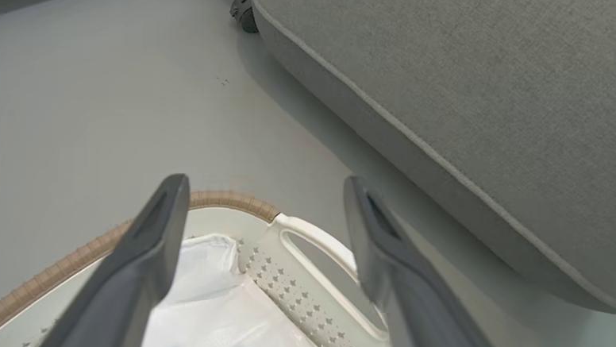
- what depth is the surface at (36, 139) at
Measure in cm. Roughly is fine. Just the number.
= 39
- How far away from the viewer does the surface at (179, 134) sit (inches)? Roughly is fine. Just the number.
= 18
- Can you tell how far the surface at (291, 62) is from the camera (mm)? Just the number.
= 478
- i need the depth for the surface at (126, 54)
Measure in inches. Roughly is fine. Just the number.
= 20
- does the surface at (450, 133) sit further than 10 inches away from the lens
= Yes
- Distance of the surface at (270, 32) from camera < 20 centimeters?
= No
